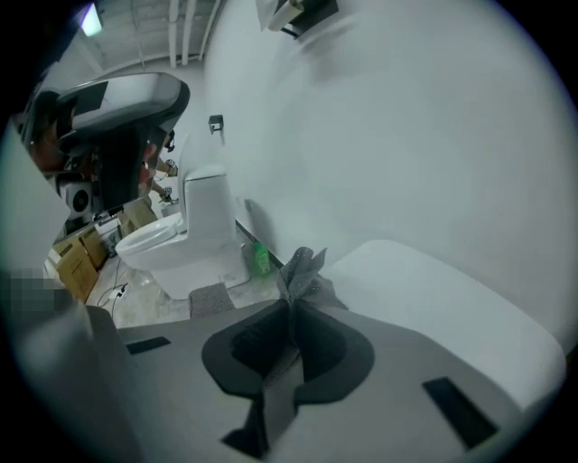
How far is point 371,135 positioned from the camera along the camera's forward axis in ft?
0.72

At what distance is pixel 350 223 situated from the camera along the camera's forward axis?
0.35m

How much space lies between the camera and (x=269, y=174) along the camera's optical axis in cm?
59.6

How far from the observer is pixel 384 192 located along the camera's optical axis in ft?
0.82

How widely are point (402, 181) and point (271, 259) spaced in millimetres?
810

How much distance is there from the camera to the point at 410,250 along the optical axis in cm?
15.7

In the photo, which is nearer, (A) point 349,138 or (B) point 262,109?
(A) point 349,138

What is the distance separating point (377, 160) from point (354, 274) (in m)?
0.24

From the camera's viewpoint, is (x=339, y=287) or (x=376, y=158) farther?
(x=376, y=158)

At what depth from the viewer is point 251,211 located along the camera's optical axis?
3.089 ft

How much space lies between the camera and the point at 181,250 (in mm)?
540

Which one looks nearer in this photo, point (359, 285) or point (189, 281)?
point (359, 285)

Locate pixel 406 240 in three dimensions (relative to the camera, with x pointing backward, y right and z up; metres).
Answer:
(-0.235, 0.241, -0.019)

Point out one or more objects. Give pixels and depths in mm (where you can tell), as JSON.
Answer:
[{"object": "lid", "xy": [442, 304]}, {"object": "cloth", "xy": [302, 267], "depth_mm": 127}, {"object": "toilet", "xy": [185, 240], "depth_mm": 525}]

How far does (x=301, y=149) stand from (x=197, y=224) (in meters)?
0.51

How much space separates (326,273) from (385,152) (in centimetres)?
25.6

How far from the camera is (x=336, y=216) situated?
0.39 metres

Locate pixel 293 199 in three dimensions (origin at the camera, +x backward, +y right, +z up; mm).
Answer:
(-519, 10, 121)
